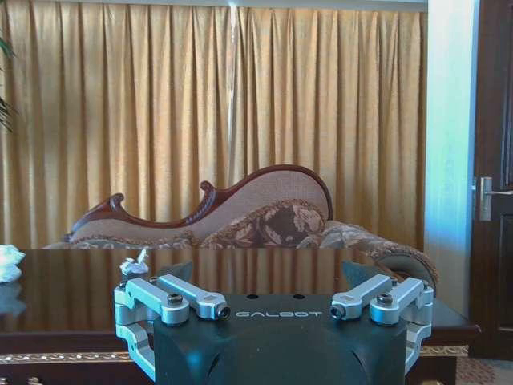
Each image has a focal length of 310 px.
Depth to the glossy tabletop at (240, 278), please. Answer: About 2.0 feet.
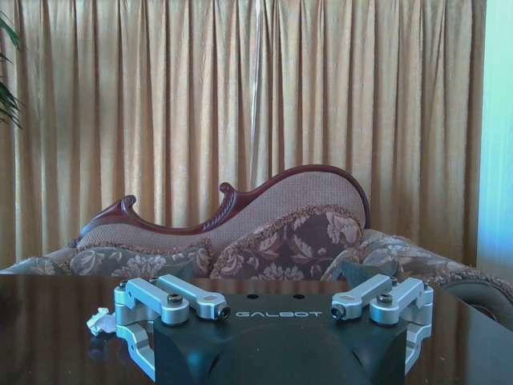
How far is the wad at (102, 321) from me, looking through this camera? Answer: About 1.3 feet.
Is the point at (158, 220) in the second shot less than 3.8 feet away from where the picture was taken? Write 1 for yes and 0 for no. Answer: 0
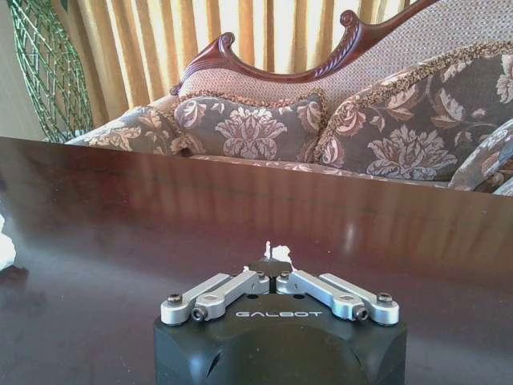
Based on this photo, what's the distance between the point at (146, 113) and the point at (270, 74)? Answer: About 2.1 feet.
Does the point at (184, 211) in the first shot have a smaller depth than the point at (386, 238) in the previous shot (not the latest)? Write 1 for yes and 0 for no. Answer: 0
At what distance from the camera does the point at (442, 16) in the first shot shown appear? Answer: About 6.6 feet.
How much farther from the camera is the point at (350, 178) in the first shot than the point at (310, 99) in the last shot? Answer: 4.2 feet.
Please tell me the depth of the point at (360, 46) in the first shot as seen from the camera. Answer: About 8.5 feet.
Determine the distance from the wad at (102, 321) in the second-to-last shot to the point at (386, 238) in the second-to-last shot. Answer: About 4.3 feet.
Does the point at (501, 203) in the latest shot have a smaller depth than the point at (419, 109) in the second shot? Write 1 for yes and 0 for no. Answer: 1
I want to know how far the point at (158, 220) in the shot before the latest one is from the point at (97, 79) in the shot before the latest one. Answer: About 3.7 feet.
